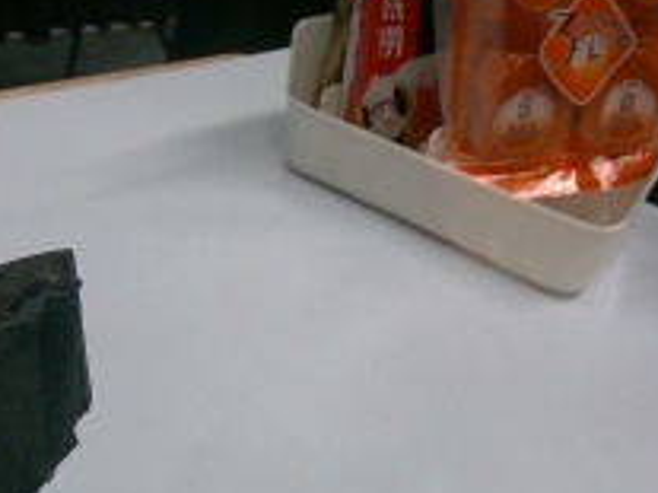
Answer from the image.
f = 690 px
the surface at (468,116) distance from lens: 0.382 metres
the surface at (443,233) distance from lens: 0.415 metres
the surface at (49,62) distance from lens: 2.192 metres
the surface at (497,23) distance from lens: 0.355 metres
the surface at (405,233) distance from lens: 0.421 metres
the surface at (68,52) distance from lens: 2.291 metres
